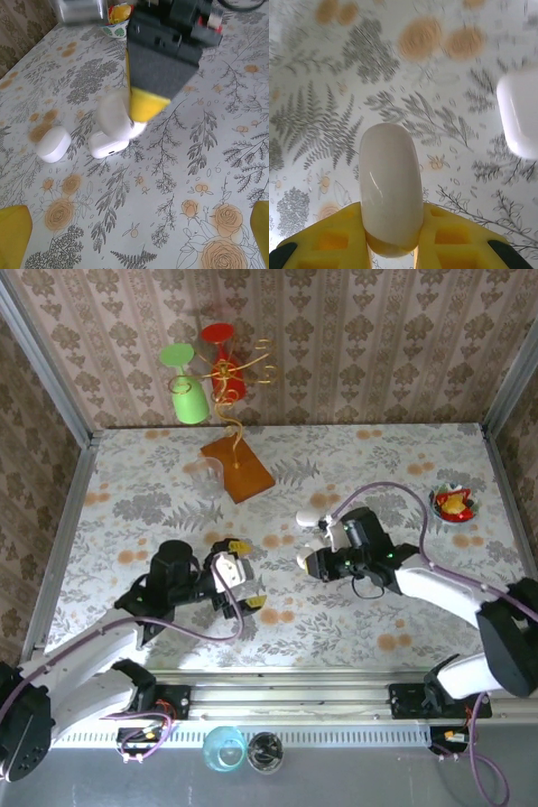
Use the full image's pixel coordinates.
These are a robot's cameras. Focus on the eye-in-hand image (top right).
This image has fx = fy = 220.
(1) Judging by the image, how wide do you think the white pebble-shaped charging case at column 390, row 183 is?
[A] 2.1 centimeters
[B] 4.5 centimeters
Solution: [A]
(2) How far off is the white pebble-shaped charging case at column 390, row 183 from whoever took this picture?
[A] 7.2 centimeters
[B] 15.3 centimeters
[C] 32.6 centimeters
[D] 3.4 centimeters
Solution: [A]
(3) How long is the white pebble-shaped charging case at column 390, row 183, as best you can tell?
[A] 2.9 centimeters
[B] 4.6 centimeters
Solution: [B]
